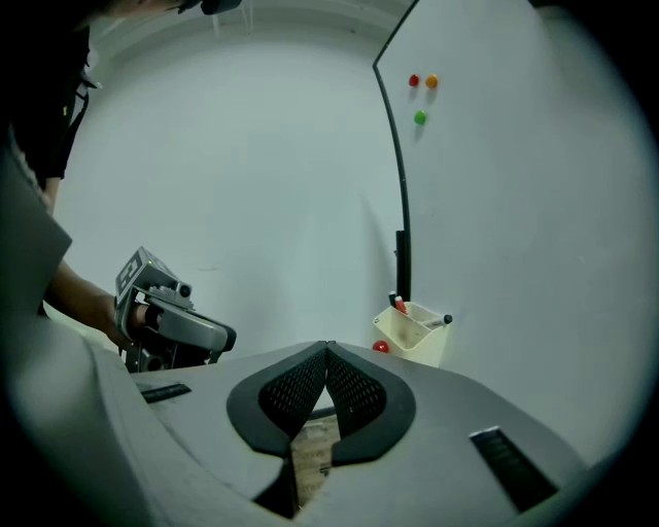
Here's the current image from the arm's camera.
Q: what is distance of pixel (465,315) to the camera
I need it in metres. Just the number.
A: 0.195
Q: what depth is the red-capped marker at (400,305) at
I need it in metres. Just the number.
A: 0.297
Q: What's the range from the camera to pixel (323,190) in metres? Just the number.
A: 0.696
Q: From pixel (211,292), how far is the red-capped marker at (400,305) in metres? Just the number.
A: 0.736
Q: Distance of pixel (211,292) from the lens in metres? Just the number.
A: 0.590
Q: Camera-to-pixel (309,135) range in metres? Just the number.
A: 0.656
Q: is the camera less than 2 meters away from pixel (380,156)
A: Yes
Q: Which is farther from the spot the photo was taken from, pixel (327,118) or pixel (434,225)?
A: pixel (327,118)
